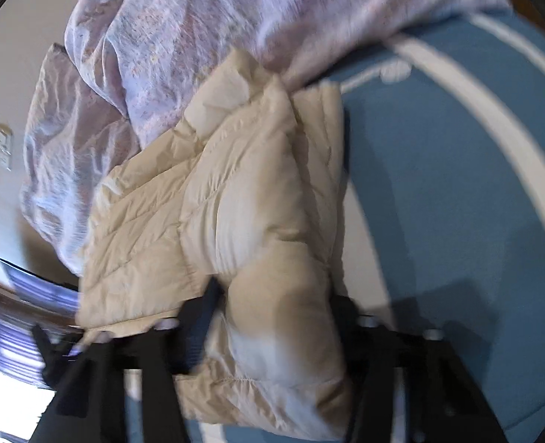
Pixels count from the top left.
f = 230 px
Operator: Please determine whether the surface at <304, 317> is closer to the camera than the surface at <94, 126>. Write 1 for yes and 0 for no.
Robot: 1
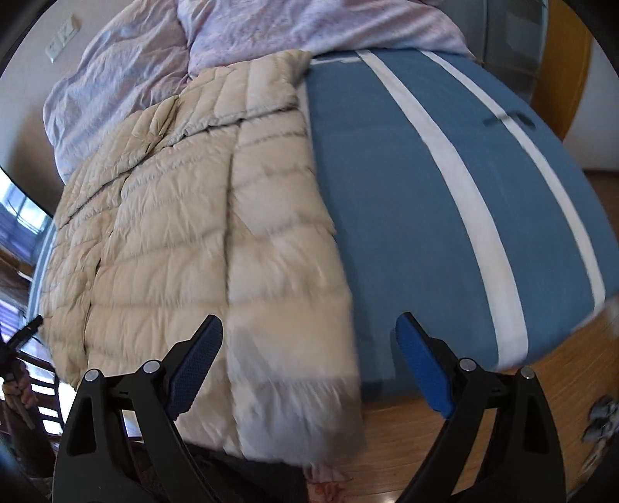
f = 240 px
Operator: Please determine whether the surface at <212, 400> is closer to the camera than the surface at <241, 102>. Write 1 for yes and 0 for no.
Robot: 1
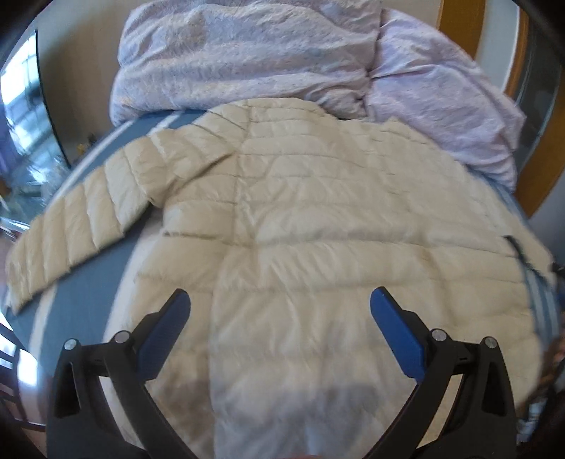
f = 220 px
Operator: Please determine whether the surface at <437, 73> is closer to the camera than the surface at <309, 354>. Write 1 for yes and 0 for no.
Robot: 0
